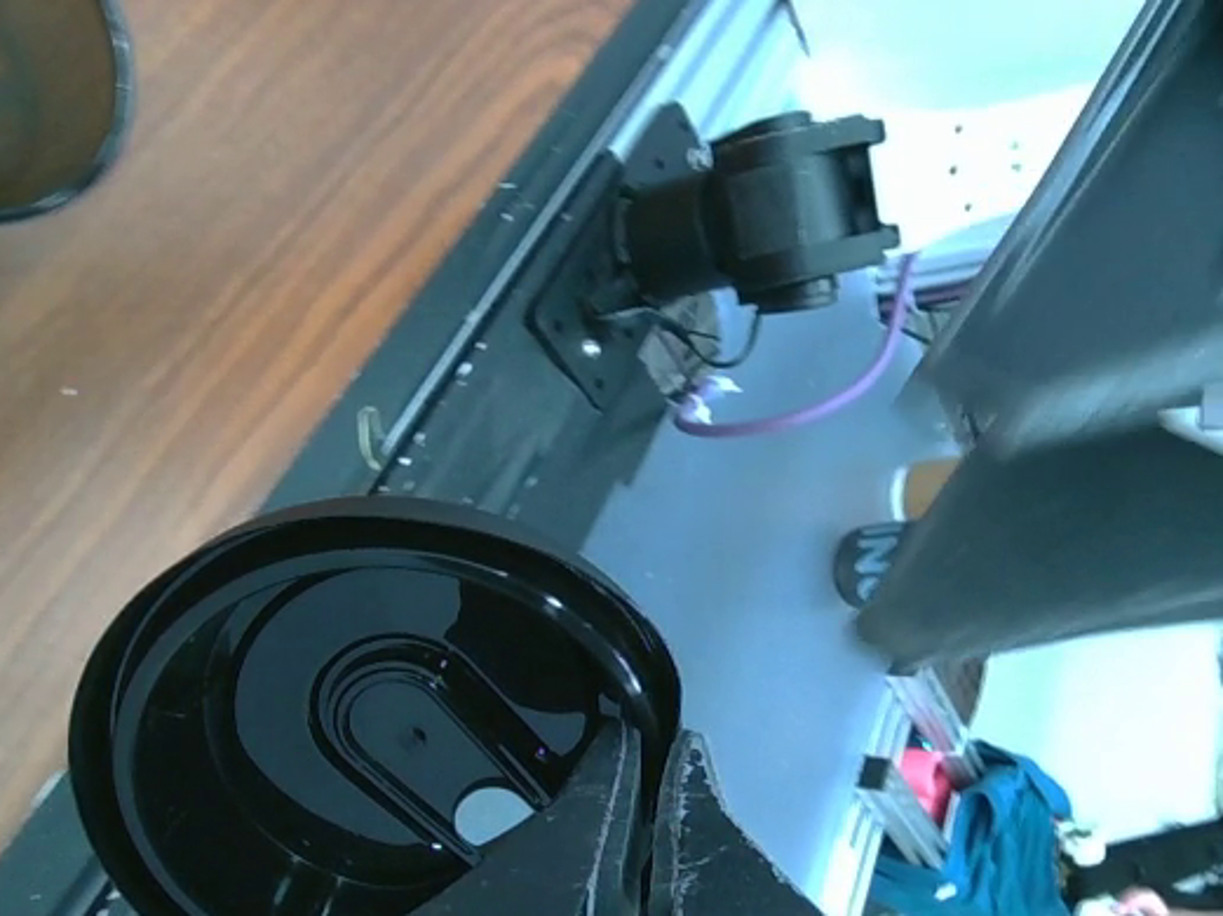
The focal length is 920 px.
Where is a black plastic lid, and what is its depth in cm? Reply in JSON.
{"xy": [299, 705], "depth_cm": 14.4}
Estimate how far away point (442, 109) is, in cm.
41.1
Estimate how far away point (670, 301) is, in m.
0.515
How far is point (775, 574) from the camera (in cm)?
66.1
